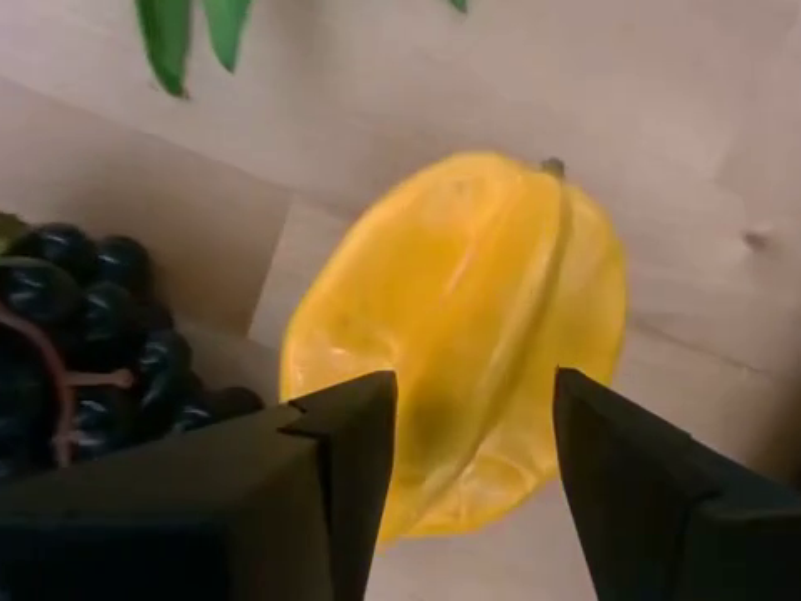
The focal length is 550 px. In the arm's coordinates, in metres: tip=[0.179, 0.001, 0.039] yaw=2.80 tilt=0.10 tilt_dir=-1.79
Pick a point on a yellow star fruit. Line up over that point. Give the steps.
Yellow star fruit: pixel (459, 318)
Where the gripper would land: (476, 390)
Gap right in the image ~ -0.003 m
Gap up in the image ~ 0.014 m
Image right, in the arm's axes = (cos(yaw), sin(yaw)) = (cos(2.80), sin(2.80)) = (-0.942, 0.335)
Image up, in the arm's axes = (-sin(yaw), cos(yaw)) = (-0.335, -0.942)
Move = gap right * image right + gap up * image up = -0.003 * (-0.942, 0.335) + 0.014 * (-0.335, -0.942) = (-0.002, -0.014) m
Target = tip + move = (0.179, 0.001) + (-0.002, -0.014) = (0.177, -0.013) m
Length of the move = sqrt((-0.002)**2 + (-0.014)**2) = 0.014 m
Lined up to begin with (within 0.02 m)? 0.014 < 0.02, so yes
